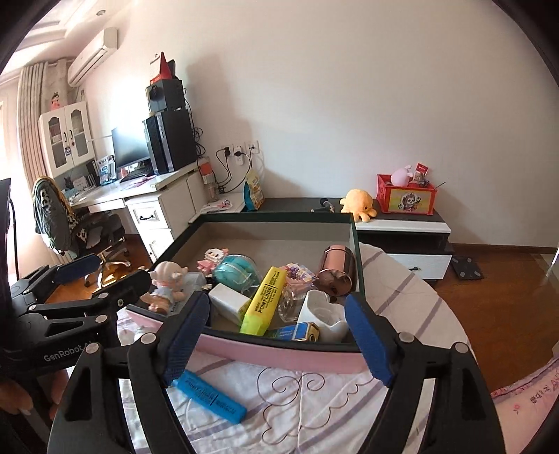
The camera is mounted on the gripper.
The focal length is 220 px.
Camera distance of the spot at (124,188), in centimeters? About 109.2 cm.
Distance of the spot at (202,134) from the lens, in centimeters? About 127.9 cm.
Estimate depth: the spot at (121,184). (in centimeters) About 127.3 cm.
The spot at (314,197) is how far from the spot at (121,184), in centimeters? About 141.0 cm.
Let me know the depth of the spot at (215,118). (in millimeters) About 1206 mm.
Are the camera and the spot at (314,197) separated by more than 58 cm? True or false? True.
